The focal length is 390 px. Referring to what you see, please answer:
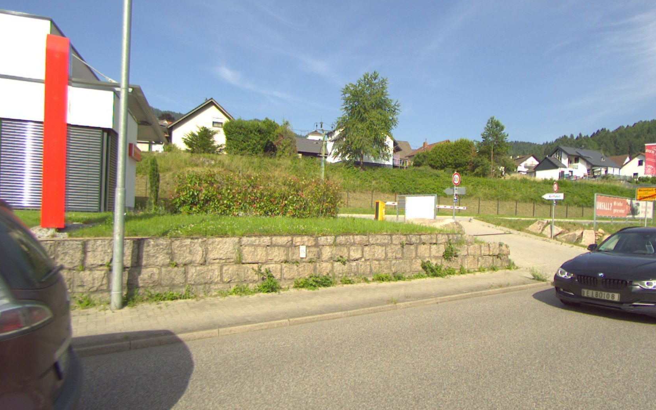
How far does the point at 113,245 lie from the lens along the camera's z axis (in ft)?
6.14

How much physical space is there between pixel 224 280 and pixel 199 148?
149ft

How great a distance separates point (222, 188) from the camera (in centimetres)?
1113

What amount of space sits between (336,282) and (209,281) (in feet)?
8.26

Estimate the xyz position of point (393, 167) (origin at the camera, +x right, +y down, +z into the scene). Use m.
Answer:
(9.82, -5.36, 58.06)

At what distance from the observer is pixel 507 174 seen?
6776cm

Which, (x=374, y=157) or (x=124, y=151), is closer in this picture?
(x=124, y=151)

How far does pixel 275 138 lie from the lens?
2194 inches

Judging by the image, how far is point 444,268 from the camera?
9205mm

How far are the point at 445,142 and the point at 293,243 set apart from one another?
75.6m

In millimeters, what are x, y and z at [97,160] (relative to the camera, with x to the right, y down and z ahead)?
(-6174, -1155, 10377)

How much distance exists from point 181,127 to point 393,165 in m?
31.6

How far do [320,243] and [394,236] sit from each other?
1.94m

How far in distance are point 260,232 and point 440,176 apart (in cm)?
5316

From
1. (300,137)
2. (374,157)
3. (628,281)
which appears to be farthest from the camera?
(300,137)

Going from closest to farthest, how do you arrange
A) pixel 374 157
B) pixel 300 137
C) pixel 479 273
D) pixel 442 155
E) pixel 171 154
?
pixel 479 273, pixel 171 154, pixel 374 157, pixel 300 137, pixel 442 155

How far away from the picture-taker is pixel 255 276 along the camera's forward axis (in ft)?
22.8

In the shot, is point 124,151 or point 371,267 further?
point 124,151

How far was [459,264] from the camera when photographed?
31.9 feet

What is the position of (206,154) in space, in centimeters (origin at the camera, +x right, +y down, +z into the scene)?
(-1427, -572, 4555)

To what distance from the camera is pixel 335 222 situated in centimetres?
895

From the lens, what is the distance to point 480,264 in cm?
1018

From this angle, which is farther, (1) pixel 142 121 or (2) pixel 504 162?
(2) pixel 504 162
